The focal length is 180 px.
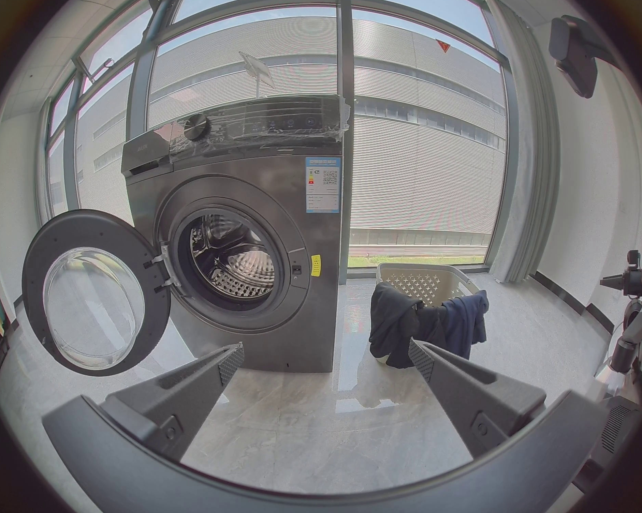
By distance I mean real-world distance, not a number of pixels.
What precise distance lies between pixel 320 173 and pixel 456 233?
1.44 m

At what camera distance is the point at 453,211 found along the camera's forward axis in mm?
1153

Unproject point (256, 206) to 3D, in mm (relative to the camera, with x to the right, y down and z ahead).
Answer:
(-138, -106, 355)

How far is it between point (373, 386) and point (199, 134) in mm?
886

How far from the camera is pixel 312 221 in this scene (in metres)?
0.36

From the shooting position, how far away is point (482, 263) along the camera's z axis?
1.35m

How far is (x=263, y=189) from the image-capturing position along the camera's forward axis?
0.33 meters

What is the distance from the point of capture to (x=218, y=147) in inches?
11.35

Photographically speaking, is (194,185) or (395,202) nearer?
(194,185)

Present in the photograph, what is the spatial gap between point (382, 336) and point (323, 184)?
1.507 feet

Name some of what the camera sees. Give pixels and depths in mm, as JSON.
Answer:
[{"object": "drum", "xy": [230, 259], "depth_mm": 729}]

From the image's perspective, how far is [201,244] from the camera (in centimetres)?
67.4

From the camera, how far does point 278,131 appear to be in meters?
0.28

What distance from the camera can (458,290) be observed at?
0.61 metres

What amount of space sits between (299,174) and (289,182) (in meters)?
0.03

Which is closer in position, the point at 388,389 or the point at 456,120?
the point at 388,389

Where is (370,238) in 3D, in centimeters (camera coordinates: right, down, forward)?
(34.8, -12.8, 122.6)

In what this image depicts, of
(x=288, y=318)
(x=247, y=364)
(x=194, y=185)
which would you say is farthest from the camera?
(x=247, y=364)
